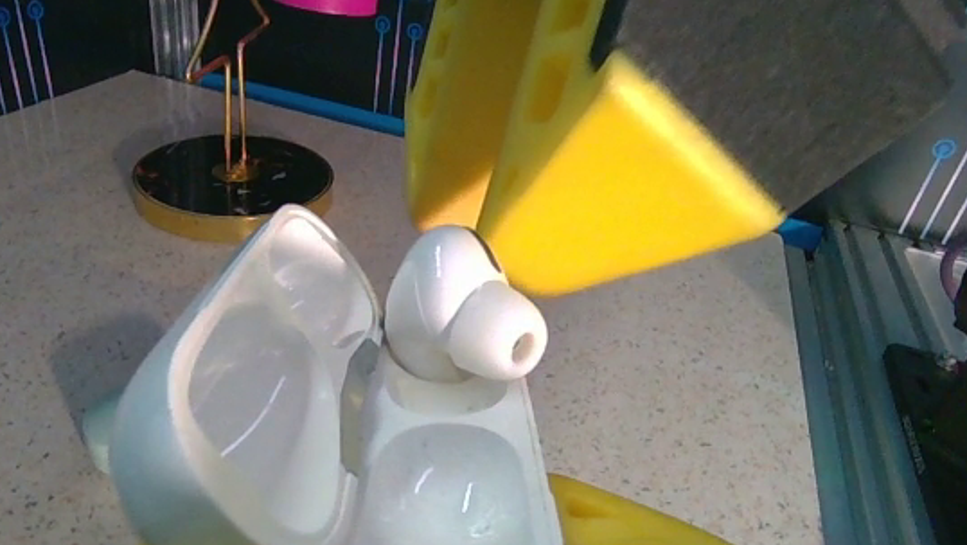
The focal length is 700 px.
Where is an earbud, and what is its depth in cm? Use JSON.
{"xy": [459, 322], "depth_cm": 7.7}
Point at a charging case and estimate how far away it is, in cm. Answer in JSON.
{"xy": [275, 446], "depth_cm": 6.3}
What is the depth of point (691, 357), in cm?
45.0
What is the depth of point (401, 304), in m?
0.08
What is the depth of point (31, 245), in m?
0.47
